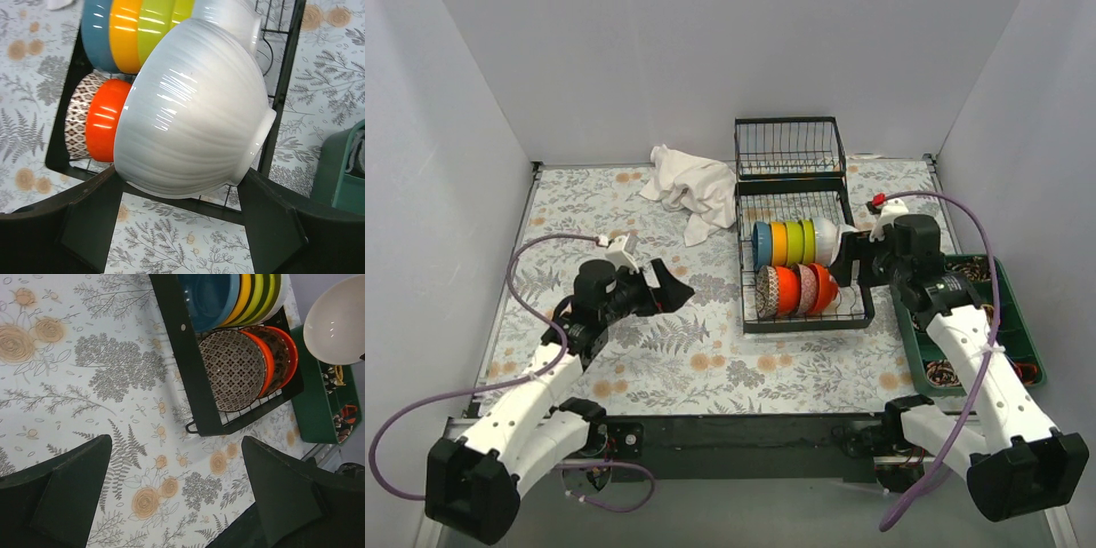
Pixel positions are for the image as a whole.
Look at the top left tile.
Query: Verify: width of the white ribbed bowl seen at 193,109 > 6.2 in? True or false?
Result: false
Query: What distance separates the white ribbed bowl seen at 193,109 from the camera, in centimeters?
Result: About 10.1 cm.
